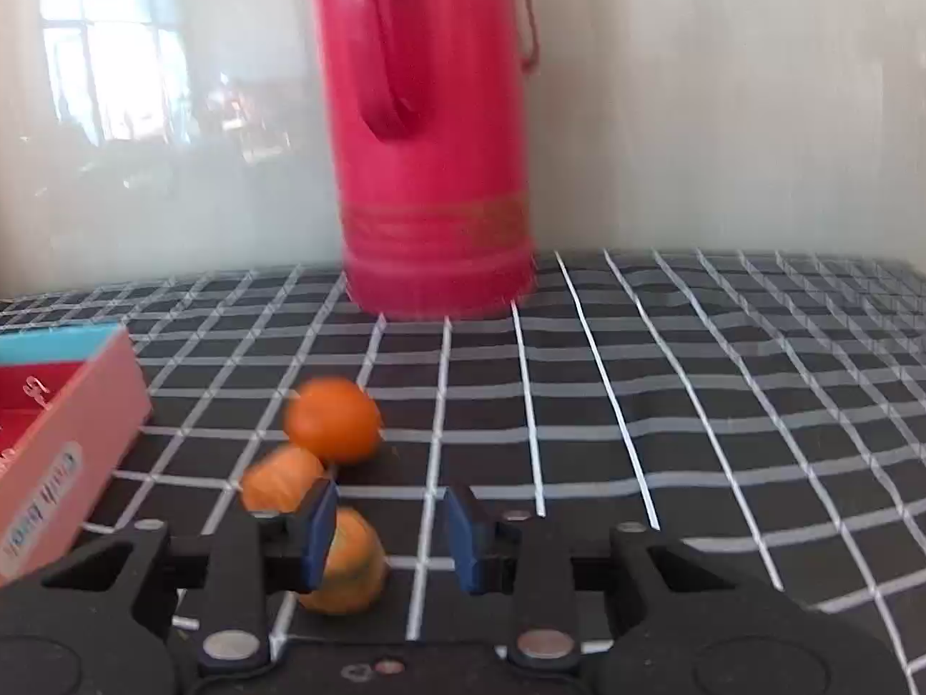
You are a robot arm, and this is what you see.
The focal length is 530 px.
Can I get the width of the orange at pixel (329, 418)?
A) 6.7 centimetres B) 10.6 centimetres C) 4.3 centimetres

C

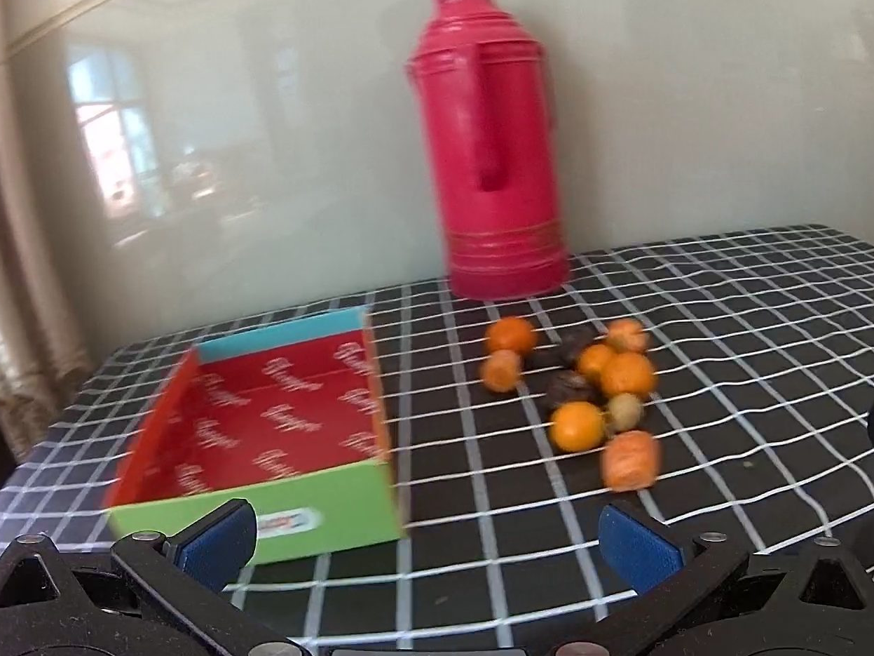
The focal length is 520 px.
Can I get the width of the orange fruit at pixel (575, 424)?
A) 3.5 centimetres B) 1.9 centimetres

A

